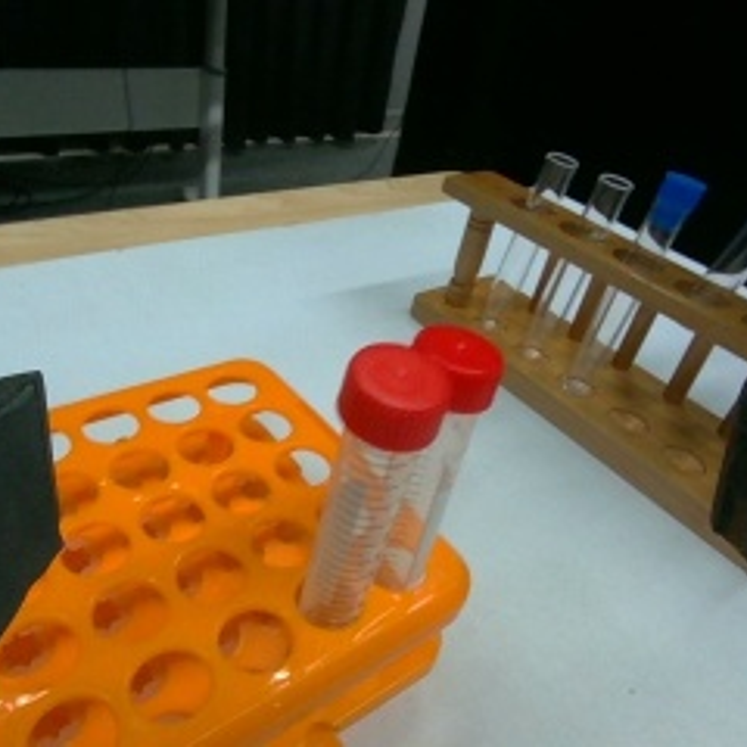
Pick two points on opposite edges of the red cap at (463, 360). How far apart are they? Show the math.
Real size ≈ 2.0 cm
Edge pixels: (444, 324), (487, 403)
Size in the image = √((487 - 444)² + (403 - 324)²) = 90 px
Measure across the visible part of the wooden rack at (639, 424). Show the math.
Real size ≈ 8.9 cm
Edge pixels: (630, 481), (724, 294)
Size in the image = √((724 - 630)² + (481 - 294)²) = 209 px
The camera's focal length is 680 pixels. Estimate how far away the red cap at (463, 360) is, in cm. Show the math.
Distance from the camera = focal length × real size / size in the image = 680 × 2.0 / 90 = 15.1 cm
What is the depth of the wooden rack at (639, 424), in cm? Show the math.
Distance from the camera = focal length × real size / size in the image = 680 × 8.9 / 209 = 29.0 cm
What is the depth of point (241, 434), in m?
0.223
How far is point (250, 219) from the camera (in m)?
0.523
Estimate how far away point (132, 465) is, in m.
0.209
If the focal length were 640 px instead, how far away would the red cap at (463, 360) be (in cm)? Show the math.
Distance from the camera = focal length × real size / size in the image = 640 × 2.0 / 90 = 14.2 cm
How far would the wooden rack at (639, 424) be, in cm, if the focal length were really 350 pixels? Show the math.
Distance from the camera = focal length × real size / size in the image = 350 × 8.9 / 209 = 14.9 cm
